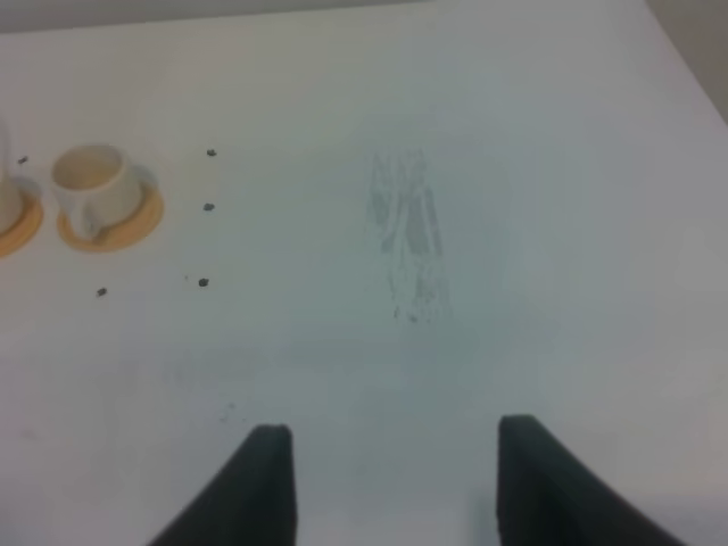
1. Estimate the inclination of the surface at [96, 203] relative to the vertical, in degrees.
~3 degrees
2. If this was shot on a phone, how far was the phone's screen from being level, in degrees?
~41 degrees
